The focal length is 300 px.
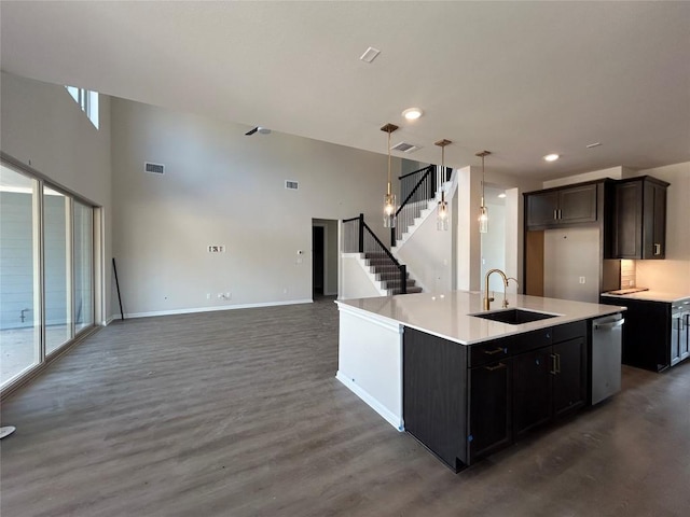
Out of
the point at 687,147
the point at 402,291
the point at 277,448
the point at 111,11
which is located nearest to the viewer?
the point at 111,11

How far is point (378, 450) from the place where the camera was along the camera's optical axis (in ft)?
6.89

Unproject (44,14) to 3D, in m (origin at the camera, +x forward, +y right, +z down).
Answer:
(1.69, -1.69, -1.38)

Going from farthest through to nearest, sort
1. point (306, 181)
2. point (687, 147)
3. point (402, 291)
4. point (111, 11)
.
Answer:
point (306, 181) → point (402, 291) → point (687, 147) → point (111, 11)

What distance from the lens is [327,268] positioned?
32.5ft

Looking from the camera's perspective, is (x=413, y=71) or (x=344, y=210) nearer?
(x=413, y=71)

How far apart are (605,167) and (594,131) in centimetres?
179

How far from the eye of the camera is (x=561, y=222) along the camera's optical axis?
4.60 metres

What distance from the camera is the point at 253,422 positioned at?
2.46 m

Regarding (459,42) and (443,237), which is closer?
(459,42)

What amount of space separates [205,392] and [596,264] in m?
5.35

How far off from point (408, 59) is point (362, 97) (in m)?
0.60

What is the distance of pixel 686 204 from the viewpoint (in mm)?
4238

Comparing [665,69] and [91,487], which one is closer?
[91,487]

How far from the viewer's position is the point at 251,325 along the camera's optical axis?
568cm

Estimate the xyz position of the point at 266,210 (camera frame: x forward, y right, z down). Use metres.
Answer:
(7.77, -2.02, -1.24)

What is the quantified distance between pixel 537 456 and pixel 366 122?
314cm

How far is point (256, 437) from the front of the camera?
2.25 metres

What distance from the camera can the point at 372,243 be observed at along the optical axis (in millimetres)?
8617

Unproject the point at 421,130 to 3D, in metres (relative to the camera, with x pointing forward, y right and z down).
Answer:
(3.31, 0.84, -1.41)

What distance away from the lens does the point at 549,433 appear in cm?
233

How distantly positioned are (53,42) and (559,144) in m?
4.75

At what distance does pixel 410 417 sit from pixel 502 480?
665mm
